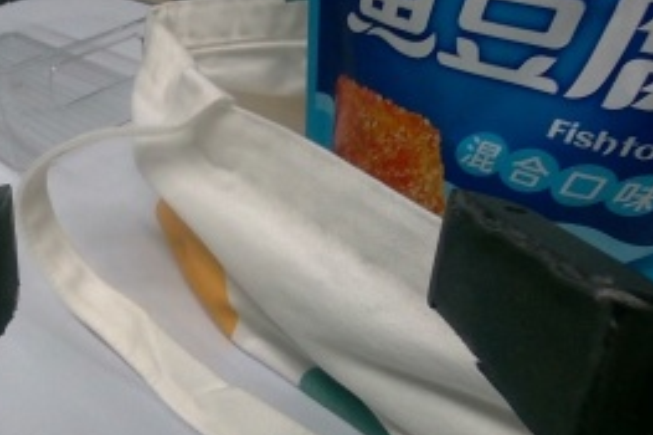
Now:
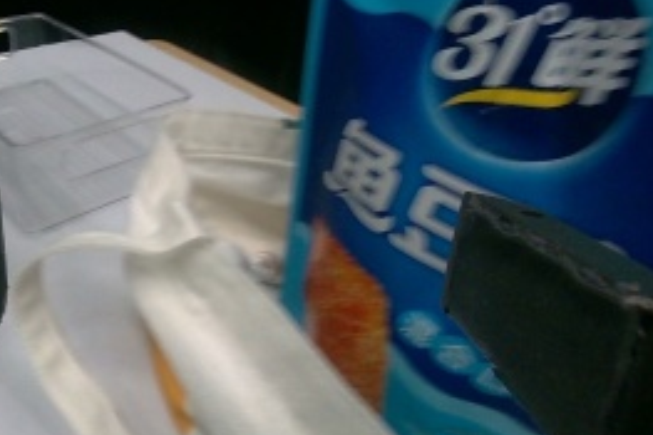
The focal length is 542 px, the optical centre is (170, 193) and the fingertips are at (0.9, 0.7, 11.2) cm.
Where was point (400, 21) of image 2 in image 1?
out of view
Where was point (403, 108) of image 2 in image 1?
out of view
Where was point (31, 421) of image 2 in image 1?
[60, 345]
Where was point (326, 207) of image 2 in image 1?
[355, 52]
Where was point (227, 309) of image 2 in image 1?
[264, 172]
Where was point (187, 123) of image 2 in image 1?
[179, 17]
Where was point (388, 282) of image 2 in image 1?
[438, 112]
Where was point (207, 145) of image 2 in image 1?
[204, 38]
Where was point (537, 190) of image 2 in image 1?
out of view
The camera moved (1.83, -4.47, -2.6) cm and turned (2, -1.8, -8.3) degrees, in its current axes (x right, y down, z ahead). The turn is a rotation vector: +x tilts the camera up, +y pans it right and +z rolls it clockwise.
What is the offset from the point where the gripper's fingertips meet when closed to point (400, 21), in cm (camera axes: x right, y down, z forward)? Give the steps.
In image 1: out of view, so can't triangulate
Estimated depth ≈ 20.0 cm
Right of the camera = (x - centre x) * depth / focal length = (400 - 170) * 20.0 / 542 = 8.5 cm
Down from the camera = (y - centre y) * depth / focal length = (21 - 193) * 20.0 / 542 = -6.3 cm
Offset = (right, down, depth) - fingertips = (8.5, -6.3, 20.0) - (0.9, 0.7, 11.2) = (7.6, -7.0, 8.8) cm
Between the fingers? no
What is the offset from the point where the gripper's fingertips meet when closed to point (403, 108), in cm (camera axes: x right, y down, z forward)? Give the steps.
In image 1: out of view, so can't triangulate
Estimated depth ≈ 20.4 cm
Right of the camera = (x - centre x) * depth / focal length = (403 - 170) * 20.4 / 542 = 8.8 cm
Down from the camera = (y - centre y) * depth / focal length = (108 - 193) * 20.4 / 542 = -3.2 cm
Offset = (right, down, depth) - fingertips = (8.8, -3.2, 20.4) - (0.9, 0.7, 11.2) = (7.9, -3.9, 9.2) cm
Between the fingers? no
